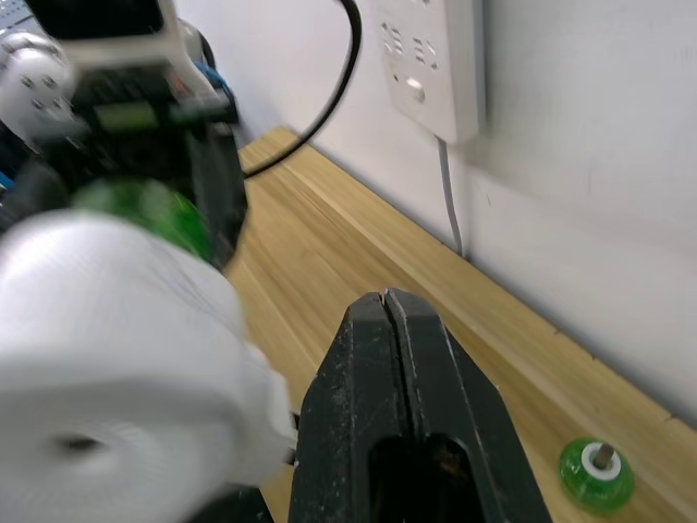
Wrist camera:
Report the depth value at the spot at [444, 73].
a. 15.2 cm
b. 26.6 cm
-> b. 26.6 cm
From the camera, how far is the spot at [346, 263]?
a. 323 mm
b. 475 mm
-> b. 475 mm
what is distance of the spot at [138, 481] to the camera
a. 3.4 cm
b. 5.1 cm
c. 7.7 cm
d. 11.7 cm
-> c. 7.7 cm
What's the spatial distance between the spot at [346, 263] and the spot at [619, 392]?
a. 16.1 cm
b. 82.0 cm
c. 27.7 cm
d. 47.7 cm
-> c. 27.7 cm
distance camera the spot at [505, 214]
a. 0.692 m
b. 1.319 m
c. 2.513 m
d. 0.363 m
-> d. 0.363 m
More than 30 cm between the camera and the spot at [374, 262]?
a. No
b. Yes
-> b. Yes
